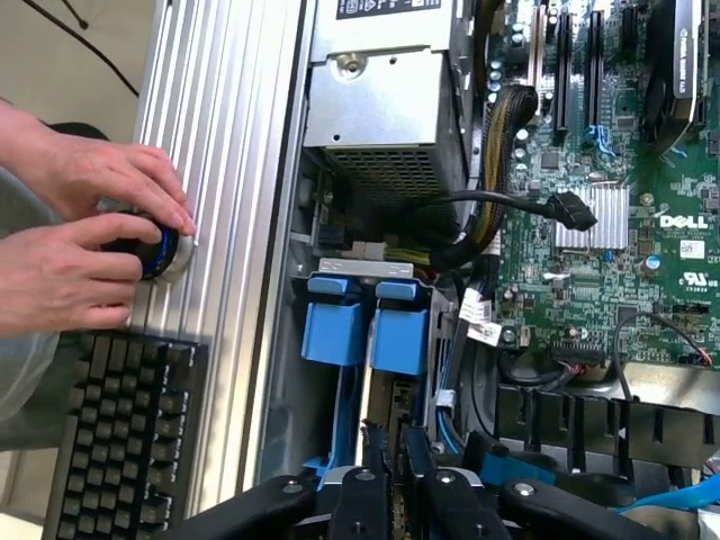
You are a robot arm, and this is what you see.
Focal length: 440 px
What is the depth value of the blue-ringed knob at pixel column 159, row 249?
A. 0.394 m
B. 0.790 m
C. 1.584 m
A

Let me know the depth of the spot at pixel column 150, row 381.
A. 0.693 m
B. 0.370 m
B

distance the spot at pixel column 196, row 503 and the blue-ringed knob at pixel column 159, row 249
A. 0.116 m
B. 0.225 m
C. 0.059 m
B

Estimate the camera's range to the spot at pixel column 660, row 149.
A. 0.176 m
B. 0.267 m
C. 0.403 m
B

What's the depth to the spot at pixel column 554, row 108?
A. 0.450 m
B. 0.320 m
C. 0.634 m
B

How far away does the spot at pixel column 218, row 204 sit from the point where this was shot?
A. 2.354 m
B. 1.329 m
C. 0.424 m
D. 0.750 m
C

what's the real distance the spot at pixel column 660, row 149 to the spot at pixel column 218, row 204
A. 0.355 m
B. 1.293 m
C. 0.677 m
A

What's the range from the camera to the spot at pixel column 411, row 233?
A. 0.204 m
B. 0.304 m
B

